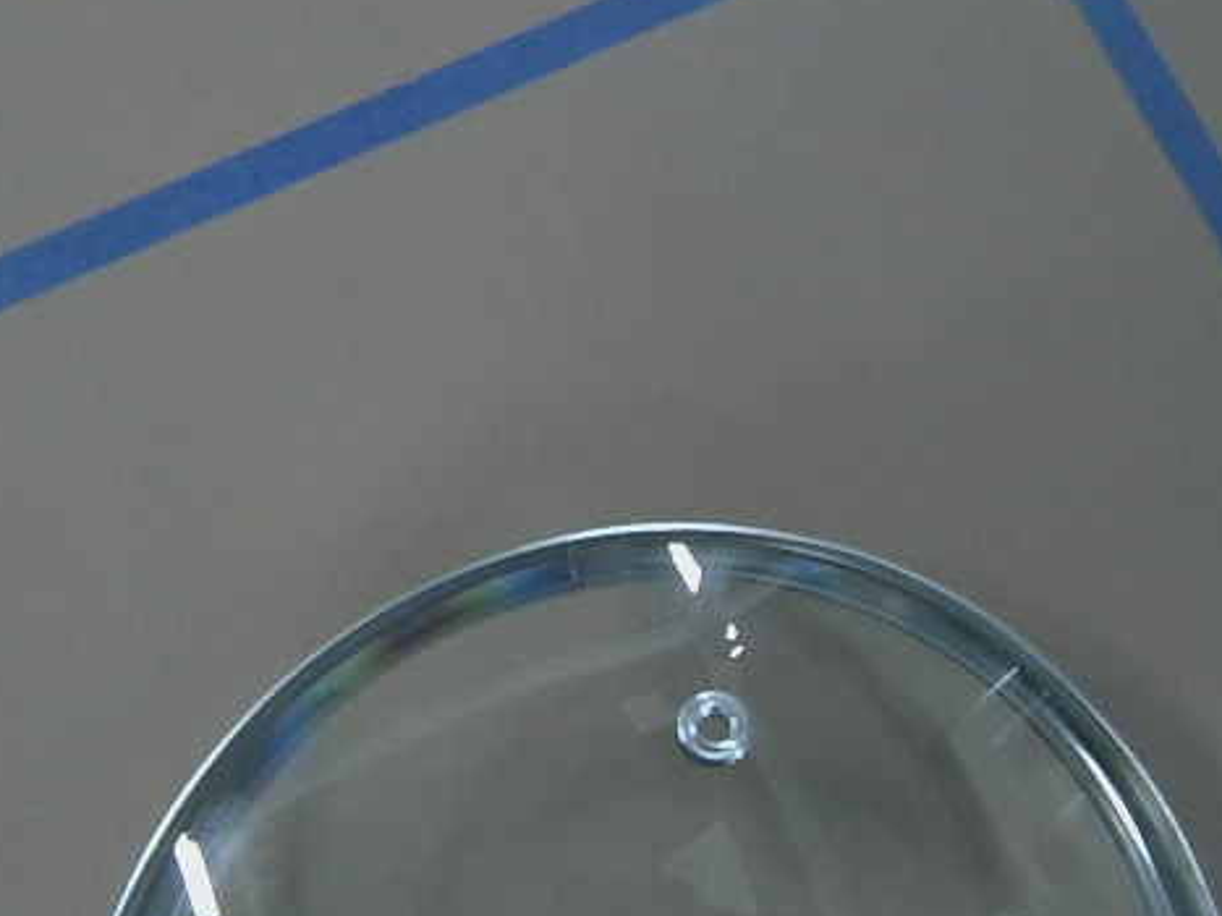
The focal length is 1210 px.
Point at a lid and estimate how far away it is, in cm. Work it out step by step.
Pixel: (694, 820)
Opposite edges: (166, 820), (1170, 820)
Size in pixels = 1170 - 166 = 1004 px
Actual size: about 16.6 cm
Distance from the camera = focal length * actual size / size in pixels = 1210 * 16.6 / 1004 = 20.0 cm
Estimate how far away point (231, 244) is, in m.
0.231
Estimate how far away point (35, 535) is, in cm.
22.2
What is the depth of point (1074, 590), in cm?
23.1
